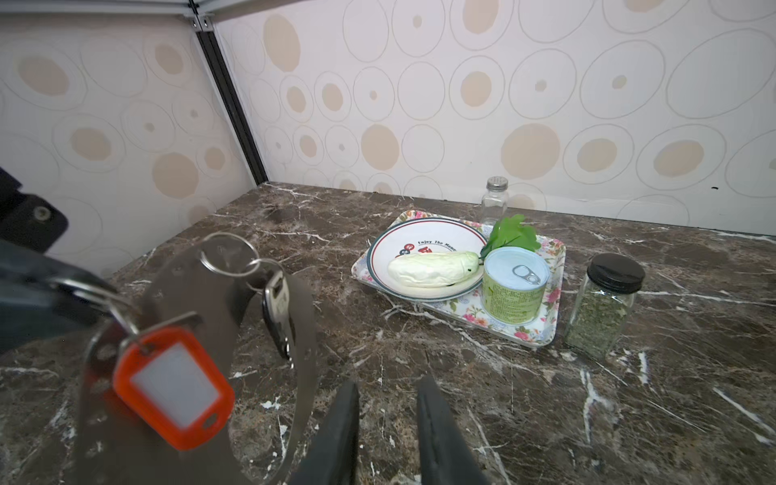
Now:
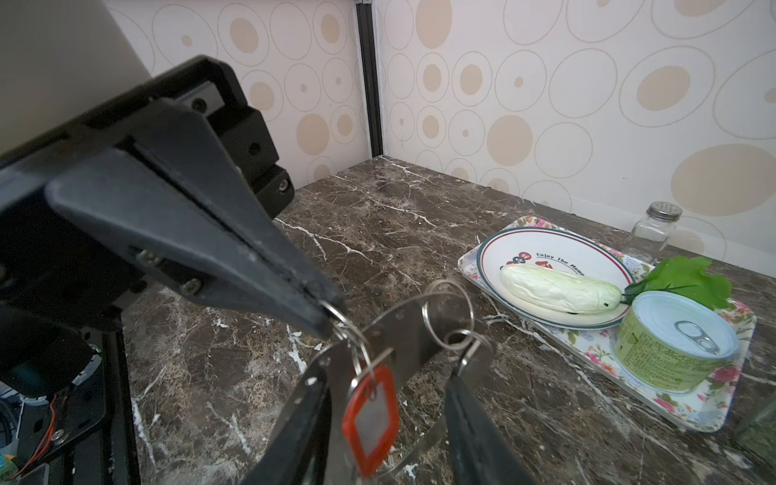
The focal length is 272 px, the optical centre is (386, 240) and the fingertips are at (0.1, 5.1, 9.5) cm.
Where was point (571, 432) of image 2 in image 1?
[461, 387]
